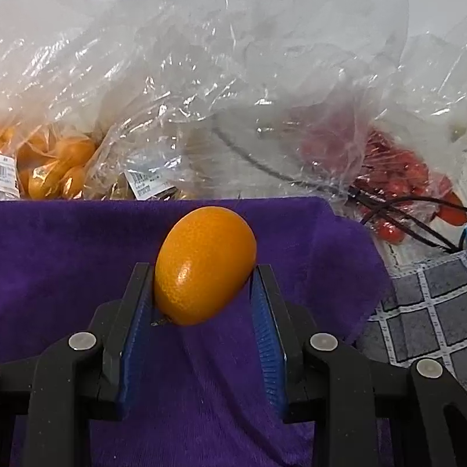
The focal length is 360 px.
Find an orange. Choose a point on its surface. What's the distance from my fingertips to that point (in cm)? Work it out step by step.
Where the fingertips would meet: at (205, 282), depth: about 12.9 cm
Orange: at (207, 256), depth: about 11.0 cm
Ahead = object depth - fingertip depth = 11.0 - 12.9 = -1.9 cm
Right of the fingertips: about 0.0 cm
Down from the fingertips: about -1.4 cm
Total distance = sqrt(ahead^2 + right^2 + down^2) = sqrt((-1.9)^2 + 0.0^2 + (-1.4)^2) = 2.4 cm
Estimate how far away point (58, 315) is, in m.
0.234
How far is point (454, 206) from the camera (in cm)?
25.9
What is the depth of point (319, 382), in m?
0.067
